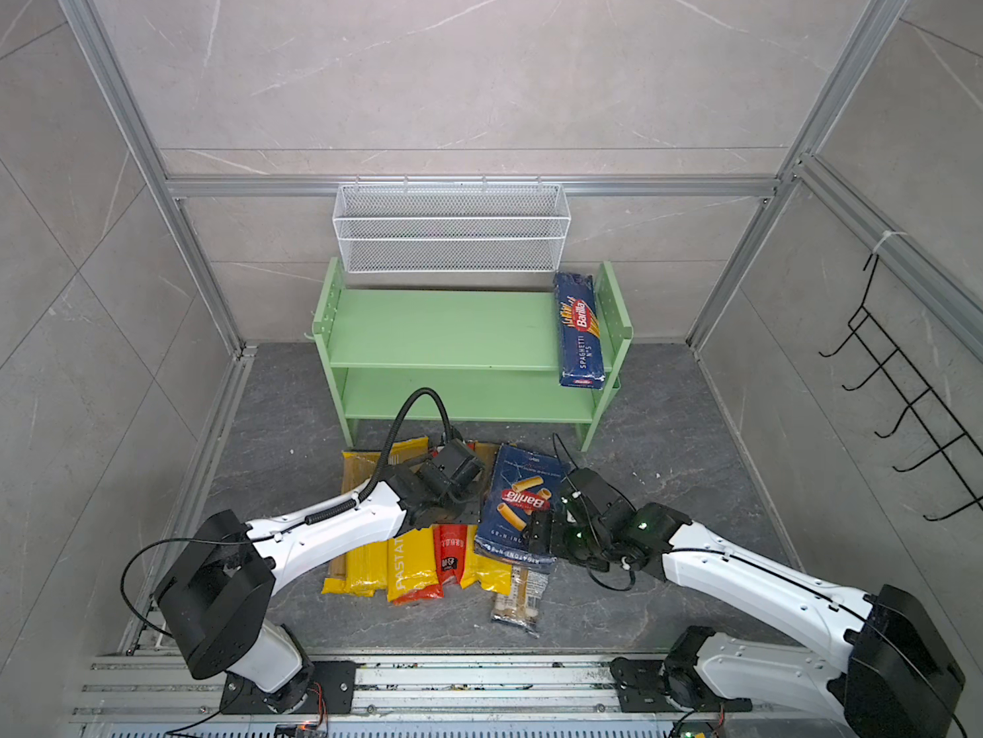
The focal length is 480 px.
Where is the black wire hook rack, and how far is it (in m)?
(927, 410), 0.686 m
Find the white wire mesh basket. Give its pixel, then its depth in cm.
(372, 236), 95.2 cm
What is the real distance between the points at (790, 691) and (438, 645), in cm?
48.4
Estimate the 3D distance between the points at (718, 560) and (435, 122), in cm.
79.9
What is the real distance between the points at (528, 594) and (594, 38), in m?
0.906
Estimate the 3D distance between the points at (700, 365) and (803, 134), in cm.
55.7
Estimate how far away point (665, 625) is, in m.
0.818
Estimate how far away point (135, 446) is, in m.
0.863
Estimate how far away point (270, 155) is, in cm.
90.1
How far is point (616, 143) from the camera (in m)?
0.885
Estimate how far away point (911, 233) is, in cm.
70.7
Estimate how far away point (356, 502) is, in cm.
53.5
